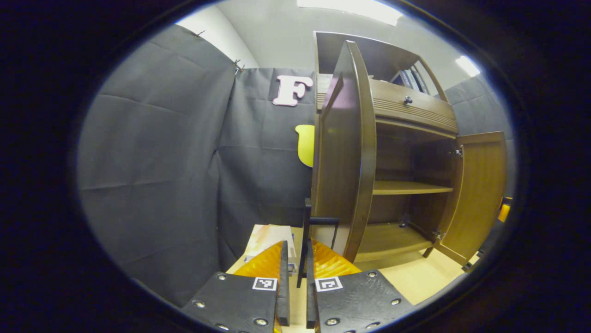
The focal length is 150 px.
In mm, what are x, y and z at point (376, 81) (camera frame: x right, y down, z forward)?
(276, -332, 359)

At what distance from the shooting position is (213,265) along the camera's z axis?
0.644 m

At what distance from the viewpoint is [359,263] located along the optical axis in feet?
1.274

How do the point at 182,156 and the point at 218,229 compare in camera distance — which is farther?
the point at 218,229

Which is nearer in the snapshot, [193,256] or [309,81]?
[193,256]

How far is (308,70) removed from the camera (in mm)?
1092

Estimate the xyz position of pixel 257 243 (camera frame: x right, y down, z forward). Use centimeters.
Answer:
(-14.2, 32.7, 48.2)

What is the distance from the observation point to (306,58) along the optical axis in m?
2.005

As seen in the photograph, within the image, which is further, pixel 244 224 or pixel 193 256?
pixel 244 224

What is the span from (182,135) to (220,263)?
3.181 ft

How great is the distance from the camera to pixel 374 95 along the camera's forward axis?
0.362 meters

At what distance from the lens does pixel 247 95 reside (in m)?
0.991

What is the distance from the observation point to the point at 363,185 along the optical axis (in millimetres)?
122

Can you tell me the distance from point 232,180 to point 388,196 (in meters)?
0.984

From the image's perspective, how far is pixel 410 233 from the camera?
0.514 metres

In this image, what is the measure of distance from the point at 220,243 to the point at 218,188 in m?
0.464

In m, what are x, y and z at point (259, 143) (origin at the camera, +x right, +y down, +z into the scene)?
(-0.247, -0.194, 0.979)

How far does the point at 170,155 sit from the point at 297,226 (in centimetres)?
97.1

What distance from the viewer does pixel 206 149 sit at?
0.760 m

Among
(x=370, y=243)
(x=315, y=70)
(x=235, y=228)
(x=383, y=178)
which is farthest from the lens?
(x=235, y=228)

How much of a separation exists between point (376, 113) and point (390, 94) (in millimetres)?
117

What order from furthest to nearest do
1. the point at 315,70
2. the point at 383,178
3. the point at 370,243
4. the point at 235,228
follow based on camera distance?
the point at 235,228, the point at 383,178, the point at 370,243, the point at 315,70

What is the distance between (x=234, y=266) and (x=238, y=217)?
535 millimetres
